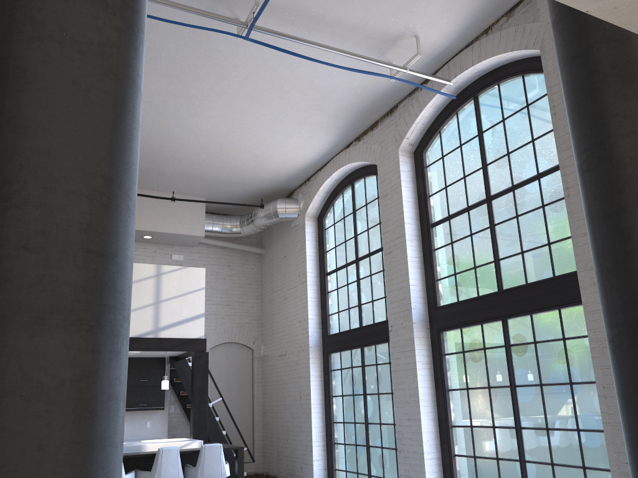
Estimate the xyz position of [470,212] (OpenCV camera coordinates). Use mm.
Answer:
(1844, -426, 6715)

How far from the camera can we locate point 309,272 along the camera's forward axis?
9988mm

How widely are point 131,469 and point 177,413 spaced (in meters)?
3.61

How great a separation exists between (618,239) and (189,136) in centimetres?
679

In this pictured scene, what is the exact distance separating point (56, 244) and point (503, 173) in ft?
18.4

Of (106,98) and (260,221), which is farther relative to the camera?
(260,221)

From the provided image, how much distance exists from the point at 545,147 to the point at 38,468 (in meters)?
5.59

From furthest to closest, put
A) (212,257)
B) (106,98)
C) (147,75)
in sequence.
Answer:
(212,257) → (147,75) → (106,98)

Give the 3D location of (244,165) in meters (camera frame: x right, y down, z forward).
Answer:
(-1.30, -1.43, 9.62)

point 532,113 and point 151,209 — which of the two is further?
point 151,209

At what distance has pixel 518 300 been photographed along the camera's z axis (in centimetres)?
584

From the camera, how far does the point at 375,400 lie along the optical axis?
323 inches

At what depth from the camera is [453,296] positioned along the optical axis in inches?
270

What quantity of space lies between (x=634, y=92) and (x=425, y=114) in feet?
13.9

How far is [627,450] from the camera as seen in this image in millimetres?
2988

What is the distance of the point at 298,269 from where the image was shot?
10.3m

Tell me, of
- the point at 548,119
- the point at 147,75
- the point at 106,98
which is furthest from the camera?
the point at 147,75

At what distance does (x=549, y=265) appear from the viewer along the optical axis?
559 centimetres

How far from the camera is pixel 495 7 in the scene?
19.5 ft

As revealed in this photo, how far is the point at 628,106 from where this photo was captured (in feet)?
10.4

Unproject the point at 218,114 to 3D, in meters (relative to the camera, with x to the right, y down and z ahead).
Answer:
(-1.44, -1.91, 7.90)

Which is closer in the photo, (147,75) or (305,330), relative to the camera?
(147,75)

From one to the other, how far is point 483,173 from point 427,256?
1353mm
